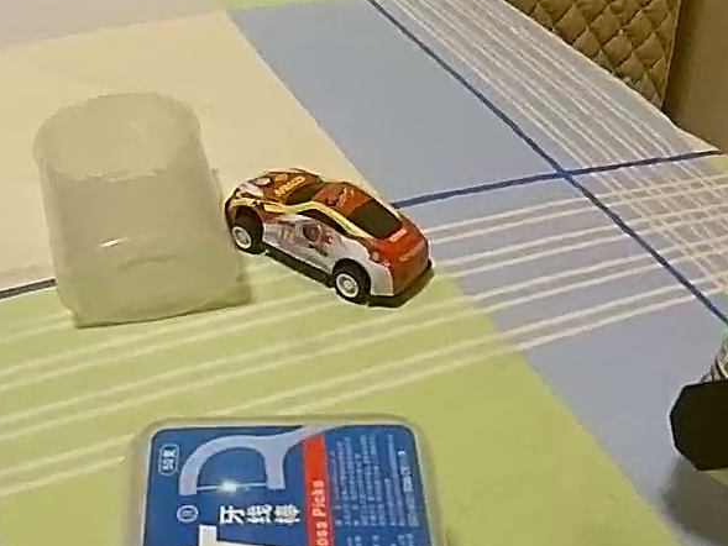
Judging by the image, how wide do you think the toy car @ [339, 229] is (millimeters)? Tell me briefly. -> Looks like 28 millimeters.
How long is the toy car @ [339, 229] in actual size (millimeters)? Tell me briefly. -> Around 64 millimeters long.
